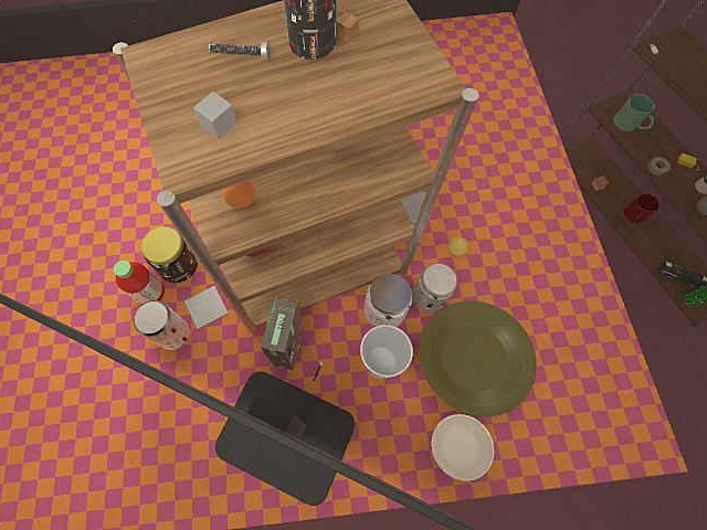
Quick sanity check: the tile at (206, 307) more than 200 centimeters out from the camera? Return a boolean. false
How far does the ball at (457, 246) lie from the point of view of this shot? 95 centimeters
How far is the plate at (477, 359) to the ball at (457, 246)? 23 centimeters
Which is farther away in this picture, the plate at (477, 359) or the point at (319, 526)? the point at (319, 526)
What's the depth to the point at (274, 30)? 52 centimeters
